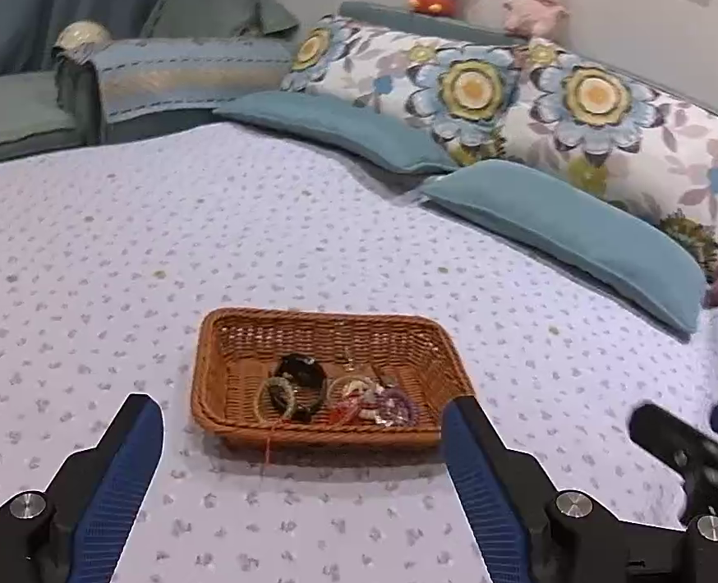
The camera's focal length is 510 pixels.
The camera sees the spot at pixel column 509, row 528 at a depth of 85 mm.
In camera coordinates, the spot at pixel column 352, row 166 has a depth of 1162 mm.
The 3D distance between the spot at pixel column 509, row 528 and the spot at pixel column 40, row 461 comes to 458 mm.
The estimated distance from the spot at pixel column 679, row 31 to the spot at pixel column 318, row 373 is 1316 mm.
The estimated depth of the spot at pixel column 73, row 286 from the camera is 626 mm.
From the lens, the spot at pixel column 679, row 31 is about 1041 mm away.
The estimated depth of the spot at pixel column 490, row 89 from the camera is 1198 mm.
